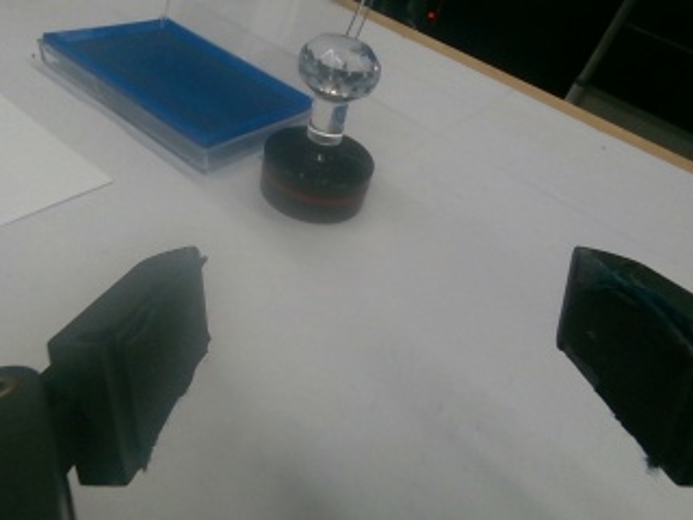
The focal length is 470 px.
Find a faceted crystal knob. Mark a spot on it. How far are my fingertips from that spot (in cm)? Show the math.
Where the fingertips would meet: at (382, 287), depth ≈ 11.2 cm
Faceted crystal knob: at (338, 61), depth ≈ 18.7 cm
Ahead = object depth - fingertip depth = 18.7 - 11.2 = 7.5 cm
Right of the fingertips ≈ -1.1 cm
Down from the fingertips ≈ -8.5 cm
Total distance = sqrt(ahead^2 + right^2 + down^2) = sqrt(7.5^2 + (-1.1)^2 + (-8.5)^2) = 11.4 cm
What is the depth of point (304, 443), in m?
0.14
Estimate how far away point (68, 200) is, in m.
0.20
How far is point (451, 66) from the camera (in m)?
0.43
